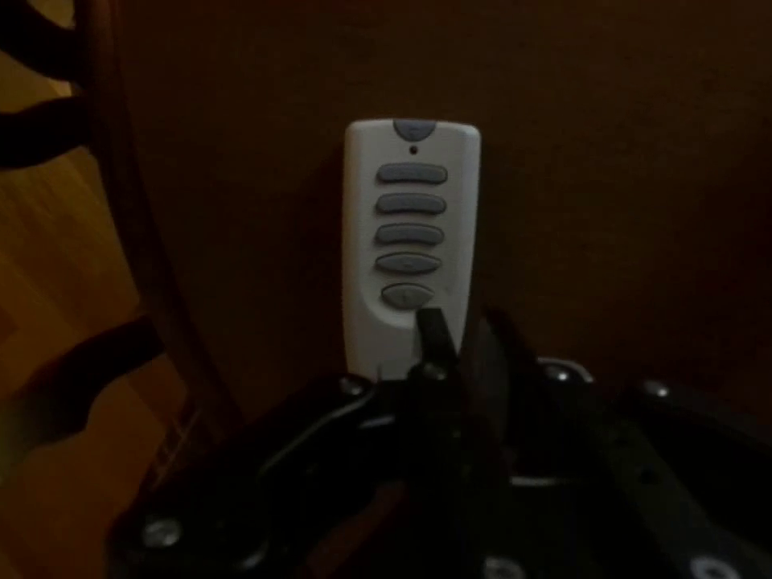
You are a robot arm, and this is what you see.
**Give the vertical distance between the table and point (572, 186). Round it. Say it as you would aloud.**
zero centimetres

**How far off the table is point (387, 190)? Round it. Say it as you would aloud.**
four centimetres

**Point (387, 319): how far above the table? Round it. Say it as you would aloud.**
five centimetres

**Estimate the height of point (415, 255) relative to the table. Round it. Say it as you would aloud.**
five centimetres

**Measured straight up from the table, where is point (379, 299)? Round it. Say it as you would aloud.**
five centimetres

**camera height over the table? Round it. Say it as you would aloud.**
twenty-four centimetres

